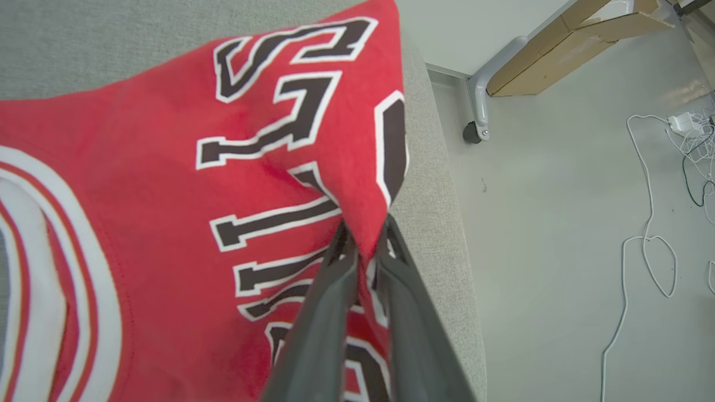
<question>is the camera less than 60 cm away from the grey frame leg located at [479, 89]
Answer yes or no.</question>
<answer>No</answer>
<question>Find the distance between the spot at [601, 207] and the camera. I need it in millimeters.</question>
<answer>Around 1090 mm.</answer>
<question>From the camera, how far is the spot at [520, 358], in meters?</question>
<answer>Around 0.776 m.</answer>
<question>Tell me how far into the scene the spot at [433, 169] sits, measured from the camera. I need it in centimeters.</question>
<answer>It's 27.0 cm away.</answer>
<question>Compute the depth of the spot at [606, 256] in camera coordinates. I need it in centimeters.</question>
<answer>101.8 cm.</answer>
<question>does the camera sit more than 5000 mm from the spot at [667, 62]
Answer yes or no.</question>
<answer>No</answer>
